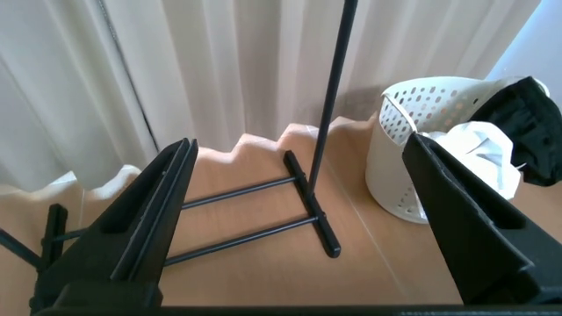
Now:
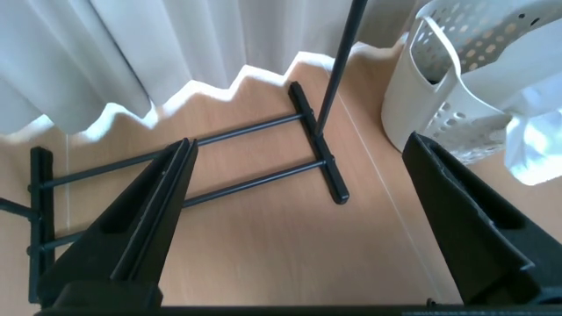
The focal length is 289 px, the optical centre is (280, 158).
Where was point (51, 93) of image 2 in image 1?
[80, 155]
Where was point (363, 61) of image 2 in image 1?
[345, 132]
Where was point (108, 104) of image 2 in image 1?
[125, 166]
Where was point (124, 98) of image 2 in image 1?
[140, 162]
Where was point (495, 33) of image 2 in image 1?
[449, 110]
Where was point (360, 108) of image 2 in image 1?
[346, 172]
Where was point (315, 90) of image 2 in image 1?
[306, 157]
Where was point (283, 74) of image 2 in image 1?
[276, 140]
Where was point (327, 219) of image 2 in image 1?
[320, 271]
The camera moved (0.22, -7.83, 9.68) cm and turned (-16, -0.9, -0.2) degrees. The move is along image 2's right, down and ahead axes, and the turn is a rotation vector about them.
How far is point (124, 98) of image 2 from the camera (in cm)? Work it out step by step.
Match in image 1: (140, 162)
Lens distortion: small
Corrected for the turn = (140, 162) rotated by (16, 0.9, 0.2) degrees = (141, 79)
Shift in y = 79 - 98 = -19 px
Pixels from centre = 79 - 158 = -79 px
Depth = (focal length * move down - pixels from centre * move ahead) / shift = (289 * (-7.83) - (-79) * 9.68) / (-19) = (-2262.87 - (-764.72)) / (-19) = -1498.15 / (-19) = 78.9 cm
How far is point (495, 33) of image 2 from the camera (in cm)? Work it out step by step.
Match in image 1: (449, 110)
Lens distortion: small
Corrected for the turn = (449, 110) rotated by (16, 0.9, 0.2) degrees = (472, 20)
Shift in x = 472 - 495 = -23 px
Pixels from centre = 472 - 280 = 192 px
Depth = (focal length * move right - pixels from centre * move ahead) / shift = (289 * 0.22 - 192 * 9.68) / (-23) = (63.58 - 1858.56) / (-23) = -1794.98 / (-23) = 78.0 cm
